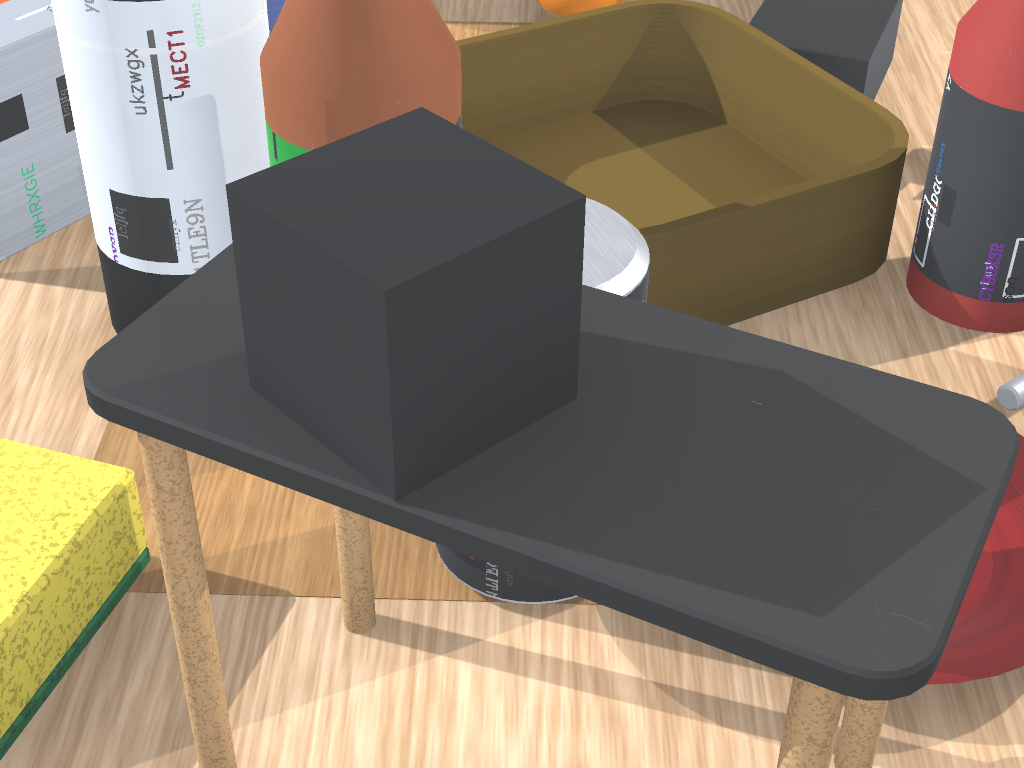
Edge to edge, the block at (409, 295) spans 8.2 cm.
Of the block at (409, 295) and the bin, the camera is closer to the block.
